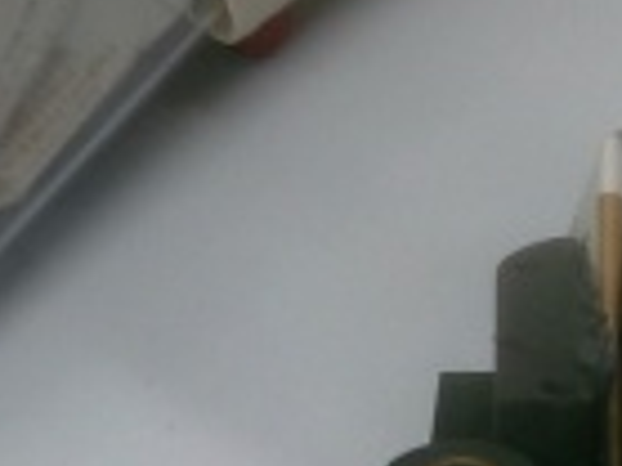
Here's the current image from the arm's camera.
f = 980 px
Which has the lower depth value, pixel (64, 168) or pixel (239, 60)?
Pixel (64, 168).

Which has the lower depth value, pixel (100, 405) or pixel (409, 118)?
Pixel (100, 405).

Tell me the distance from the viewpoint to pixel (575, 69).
Roughly 19.9 centimetres.

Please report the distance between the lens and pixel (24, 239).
Roughly 19.8 centimetres.

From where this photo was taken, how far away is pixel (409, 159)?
Roughly 19.2 centimetres.

